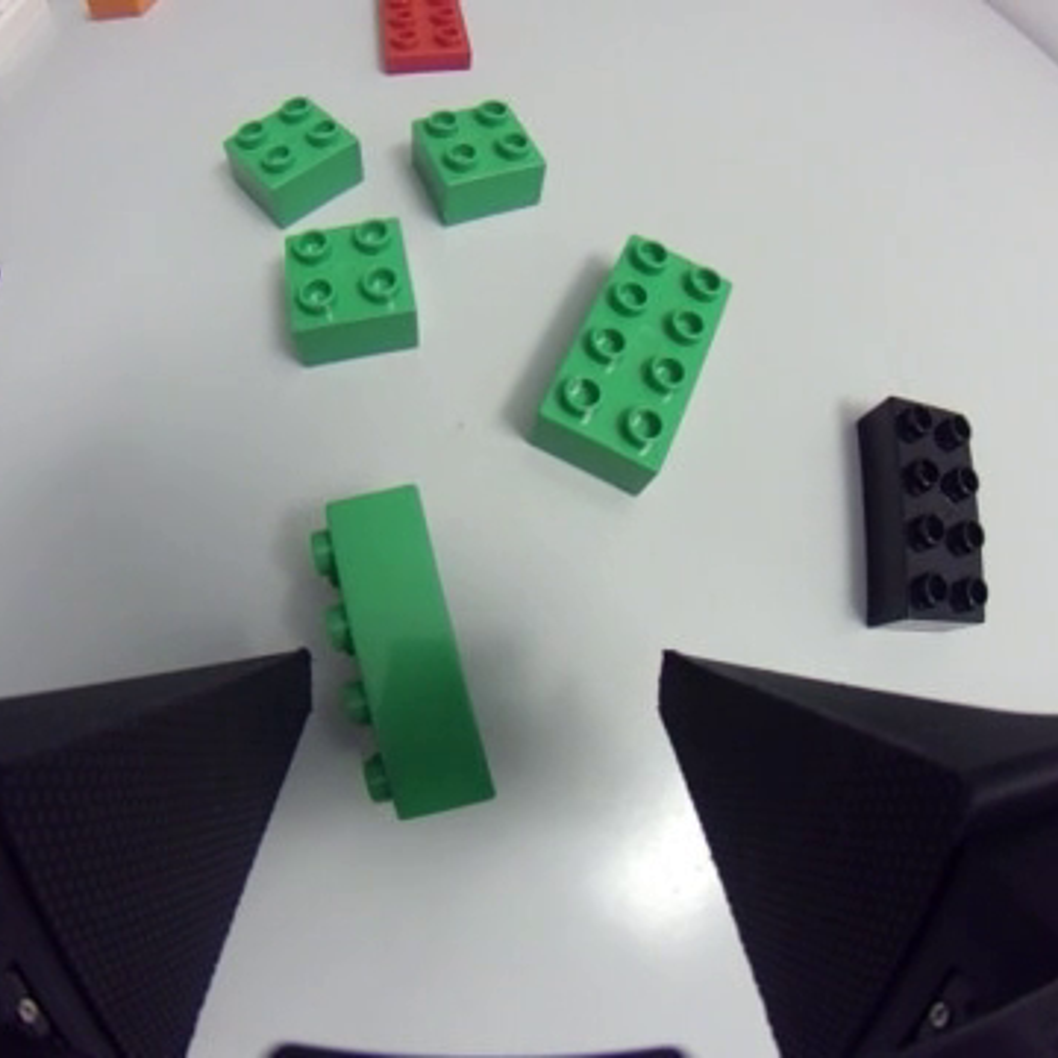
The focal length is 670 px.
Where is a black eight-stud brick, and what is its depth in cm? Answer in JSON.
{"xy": [930, 512], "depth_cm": 15.0}
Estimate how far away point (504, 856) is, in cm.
14.0
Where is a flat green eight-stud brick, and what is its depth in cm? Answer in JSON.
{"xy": [630, 362], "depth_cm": 15.8}
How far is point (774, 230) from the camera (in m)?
0.20
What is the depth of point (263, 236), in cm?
18.4
